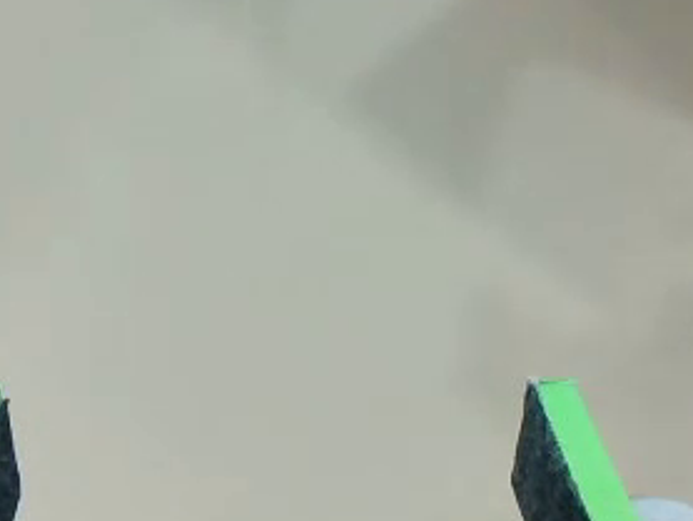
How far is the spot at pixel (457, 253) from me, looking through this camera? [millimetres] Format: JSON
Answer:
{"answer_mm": 420}
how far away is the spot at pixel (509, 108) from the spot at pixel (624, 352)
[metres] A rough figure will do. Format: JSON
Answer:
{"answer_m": 0.13}
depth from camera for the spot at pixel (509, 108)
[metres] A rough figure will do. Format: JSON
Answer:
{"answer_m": 0.43}
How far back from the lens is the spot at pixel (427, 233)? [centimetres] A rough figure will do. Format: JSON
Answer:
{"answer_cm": 42}
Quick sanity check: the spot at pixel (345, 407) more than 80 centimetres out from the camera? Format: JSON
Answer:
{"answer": false}
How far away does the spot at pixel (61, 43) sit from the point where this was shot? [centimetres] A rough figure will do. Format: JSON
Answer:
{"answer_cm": 42}
